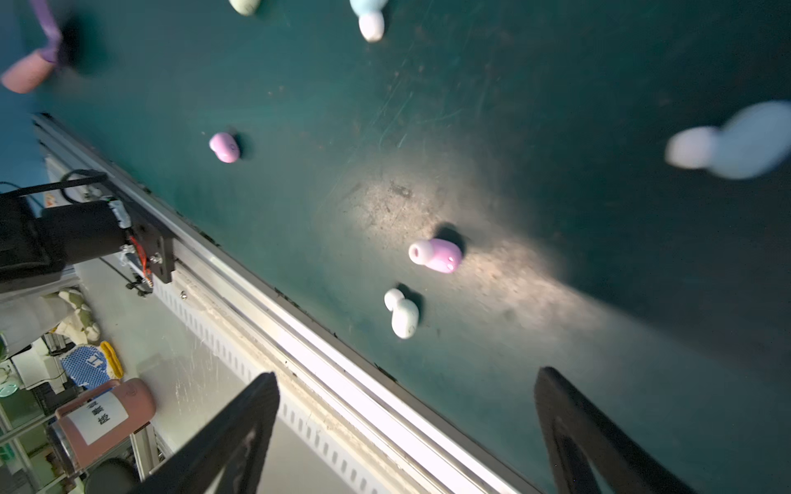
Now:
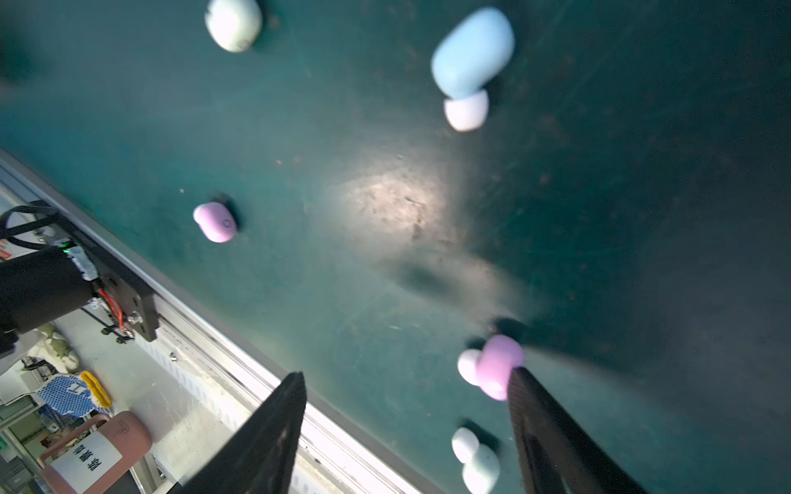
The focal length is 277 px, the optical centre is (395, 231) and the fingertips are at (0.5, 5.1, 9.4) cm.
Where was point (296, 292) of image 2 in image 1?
[281, 200]
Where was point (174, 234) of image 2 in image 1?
[194, 174]
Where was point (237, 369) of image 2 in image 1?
[235, 296]
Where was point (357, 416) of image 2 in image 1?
[324, 311]
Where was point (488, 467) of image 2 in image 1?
[408, 309]
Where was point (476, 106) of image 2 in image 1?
[375, 21]
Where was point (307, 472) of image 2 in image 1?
[287, 388]
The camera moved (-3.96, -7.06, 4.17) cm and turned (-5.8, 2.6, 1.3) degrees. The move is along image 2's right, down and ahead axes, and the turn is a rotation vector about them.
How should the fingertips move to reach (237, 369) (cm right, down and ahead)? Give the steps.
Same point in image 1: (235, 296)
Lens distortion: small
With the camera's turn undone = (235, 296) rotated by (5.8, -2.6, -1.3) degrees = (222, 272)
Shift in y = 272 - 369 = -97 px
Pixels from centre = 272 - 231 = 41 px
Depth = (focal length × move down - pixels from centre × move ahead) / shift = (277 × (-7.06) - 41 × 4.17) / (-97) = (-1955.62 - 170.97) / (-97) = -2126.59 / (-97) = 21.9 cm
Right of the camera ≈ -12.5 cm
Down from the camera ≈ 10.3 cm
From the fingertips = (right, down, depth) - fingertips = (-12.5, 10.3, 21.9) - (0.5, 5.1, 9.4) = (-13.0, 5.2, 12.5) cm
If I closed now, would that point be between the fingertips? no
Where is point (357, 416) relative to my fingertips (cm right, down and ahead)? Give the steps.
Same point in image 1: (324, 311)
Lens distortion: small
With the camera's turn undone = (324, 311) rotated by (5.8, -2.6, -1.3) degrees = (314, 284)
Shift in y = 284 - 416 = -132 px
Pixels from centre = 284 - 231 = 53 px
Depth = (focal length × move down - pixels from centre × move ahead) / shift = (277 × (-7.06) - 53 × 4.17) / (-132) = (-1955.62 - 221.01) / (-132) = -2176.63 / (-132) = 16.5 cm
Right of the camera ≈ -2.3 cm
Down from the camera ≈ 10.3 cm
From the fingertips = (right, down, depth) - fingertips = (-2.3, 10.3, 16.5) - (0.5, 5.1, 9.4) = (-2.8, 5.2, 7.1) cm
If I closed now, would that point be between the fingertips? no
